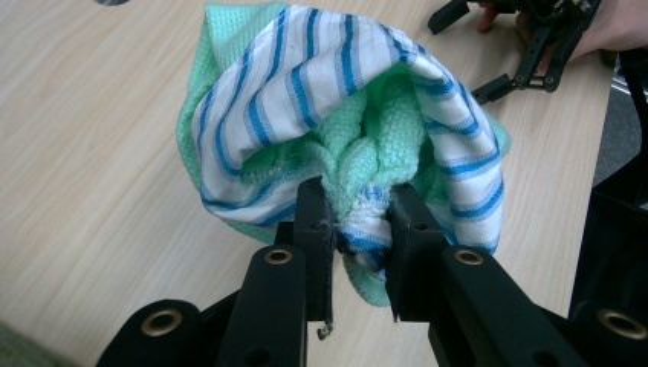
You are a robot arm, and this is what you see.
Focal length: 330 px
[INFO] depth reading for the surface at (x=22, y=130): 28 cm
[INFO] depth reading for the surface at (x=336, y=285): 26 cm
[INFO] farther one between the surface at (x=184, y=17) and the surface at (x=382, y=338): The surface at (x=184, y=17)
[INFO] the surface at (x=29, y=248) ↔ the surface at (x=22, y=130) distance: 11 cm
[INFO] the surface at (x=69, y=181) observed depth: 27 cm
